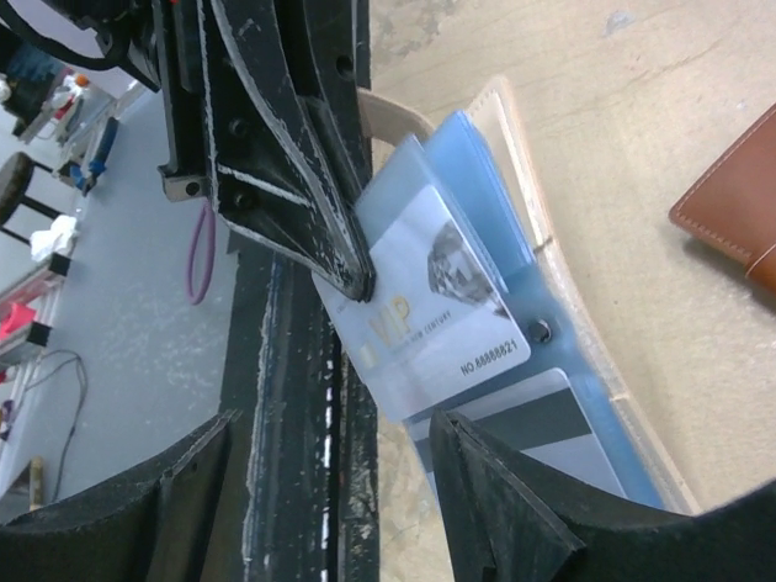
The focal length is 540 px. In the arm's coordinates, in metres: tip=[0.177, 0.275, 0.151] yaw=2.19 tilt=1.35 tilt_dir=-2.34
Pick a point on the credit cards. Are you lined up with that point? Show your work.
Credit cards: at (436, 327)
Spot straight below the gripper: (536, 465)
Offset right in the picture ~ 0.020 m (measured parallel to the ground, though from here the point appears left of the landing spot)
Offset up in the picture ~ 0.024 m
Picture right, in the arm's axes = (cos(yaw), sin(yaw)) = (cos(2.19), sin(2.19)) = (-0.580, 0.814)
Picture up, in the arm's axes = (-sin(yaw), cos(yaw)) = (-0.814, -0.580)
Move = offset right * picture right + offset up * picture up = 0.020 * (-0.580, 0.814) + 0.024 * (-0.814, -0.580) = (-0.031, 0.002) m
Target = tip + move = (0.177, 0.275) + (-0.031, 0.002) = (0.146, 0.277) m
Length of the move = sqrt((-0.031)**2 + 0.002**2) = 0.031 m
Lined up (within 0.02 m)? 0.031 >= 0.02, so no
